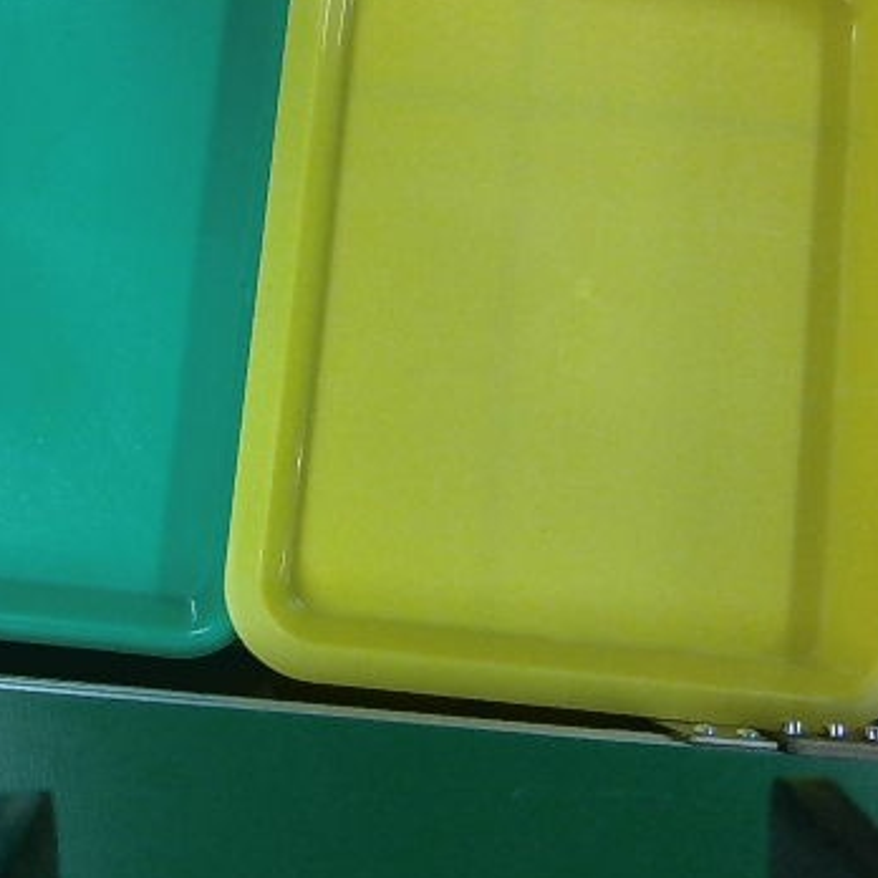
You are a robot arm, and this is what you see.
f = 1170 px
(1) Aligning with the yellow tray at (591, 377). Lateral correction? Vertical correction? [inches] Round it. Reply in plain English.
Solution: Shift 4 inches to the right and 1 inch up.
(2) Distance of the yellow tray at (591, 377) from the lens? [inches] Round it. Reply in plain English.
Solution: Roughly 19 inches from the viewpoint.
